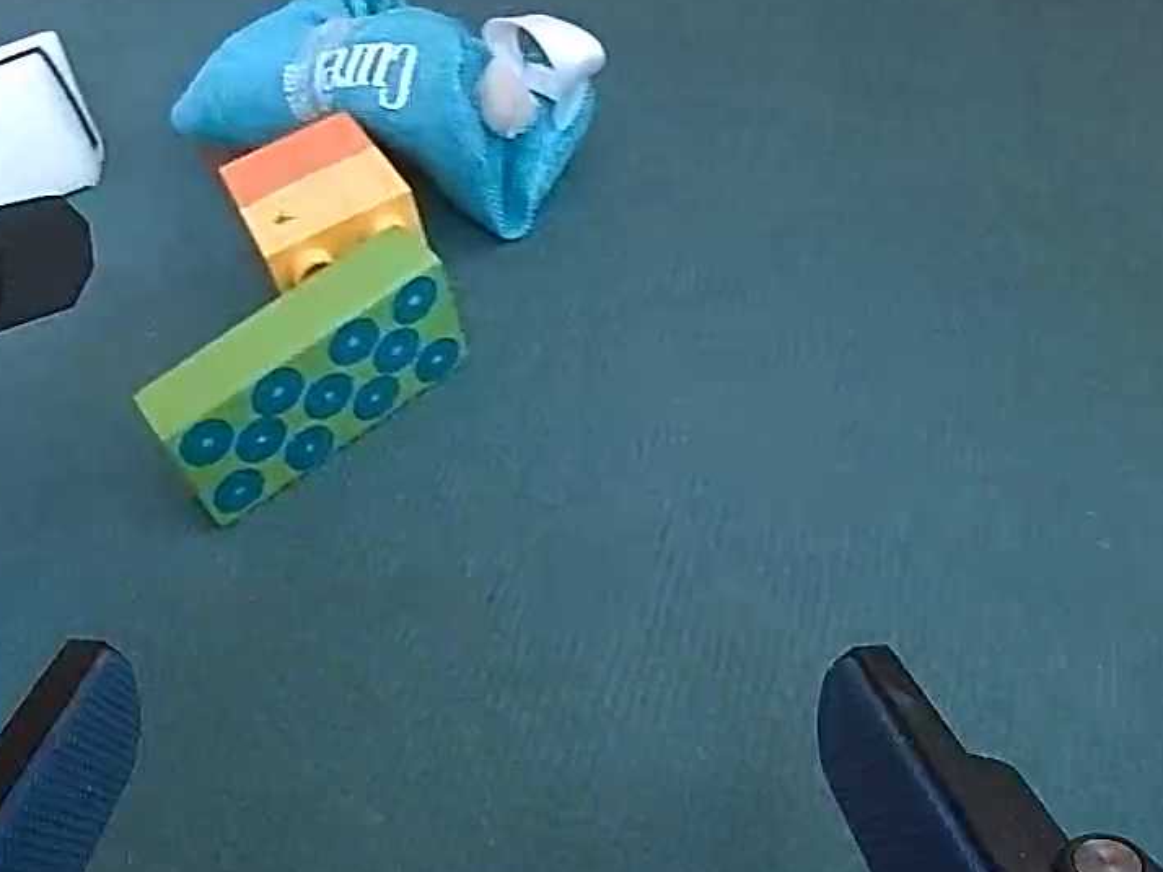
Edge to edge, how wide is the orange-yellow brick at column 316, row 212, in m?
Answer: 0.032
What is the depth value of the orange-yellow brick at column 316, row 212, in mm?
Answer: 193
